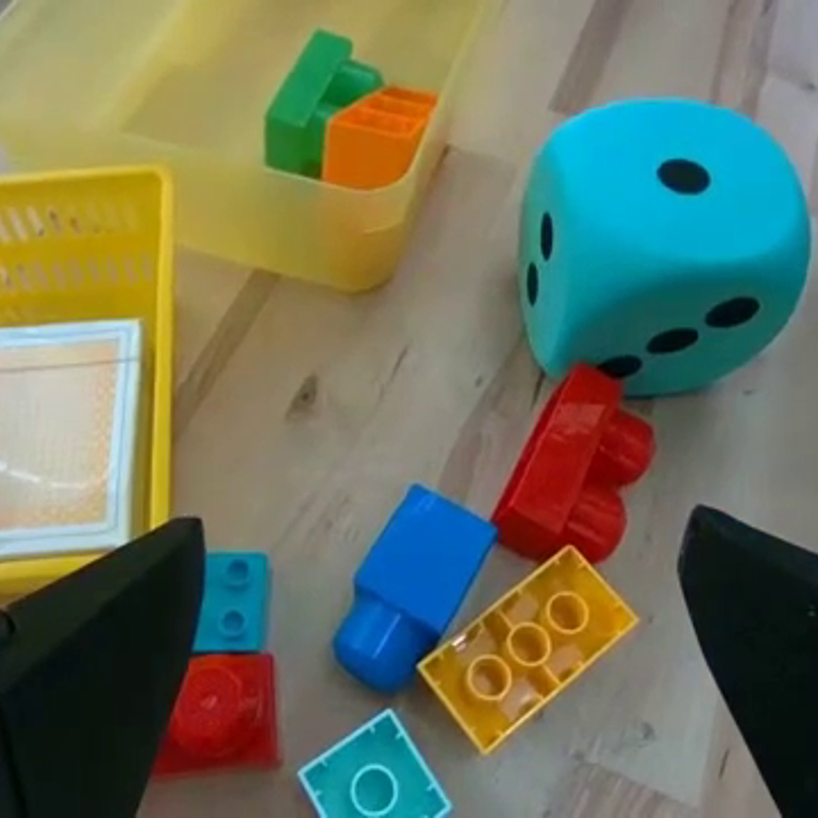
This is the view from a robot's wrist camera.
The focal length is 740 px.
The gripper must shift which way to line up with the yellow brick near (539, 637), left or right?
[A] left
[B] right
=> B
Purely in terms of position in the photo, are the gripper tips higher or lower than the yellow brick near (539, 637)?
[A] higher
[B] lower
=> A
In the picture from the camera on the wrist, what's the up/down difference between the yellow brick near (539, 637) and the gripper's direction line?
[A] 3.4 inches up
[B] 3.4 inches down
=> B
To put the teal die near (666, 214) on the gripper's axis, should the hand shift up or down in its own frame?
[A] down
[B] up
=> B
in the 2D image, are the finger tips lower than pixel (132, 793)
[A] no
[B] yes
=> A
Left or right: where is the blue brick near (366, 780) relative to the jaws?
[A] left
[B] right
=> A
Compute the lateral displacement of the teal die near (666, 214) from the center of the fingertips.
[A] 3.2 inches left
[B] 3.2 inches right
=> B
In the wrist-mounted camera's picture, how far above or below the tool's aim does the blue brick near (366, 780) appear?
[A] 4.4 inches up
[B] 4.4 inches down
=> B
